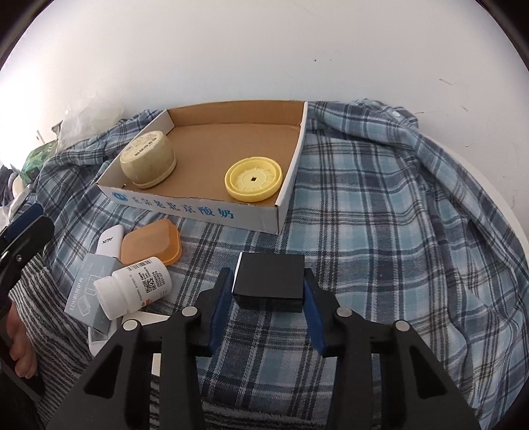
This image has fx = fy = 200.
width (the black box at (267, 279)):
1.5 in
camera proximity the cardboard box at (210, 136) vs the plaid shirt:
The plaid shirt
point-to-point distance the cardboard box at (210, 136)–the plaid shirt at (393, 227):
10.4 in
